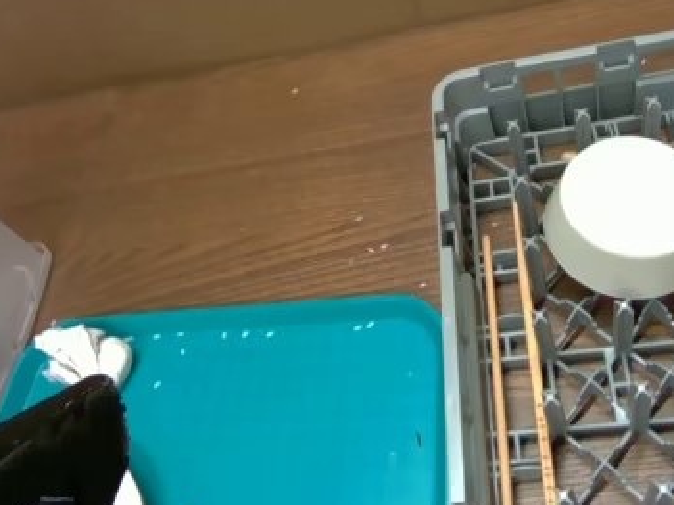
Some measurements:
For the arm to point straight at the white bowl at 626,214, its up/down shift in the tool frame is 11.9 centimetres down.
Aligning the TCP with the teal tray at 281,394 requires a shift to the left.
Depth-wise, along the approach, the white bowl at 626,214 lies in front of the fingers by 29.6 centimetres.
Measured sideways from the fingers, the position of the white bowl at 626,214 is 13.6 centimetres right.
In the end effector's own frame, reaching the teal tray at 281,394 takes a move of 11.4 centimetres left, 29.4 centimetres down and 31.5 centimetres forward.
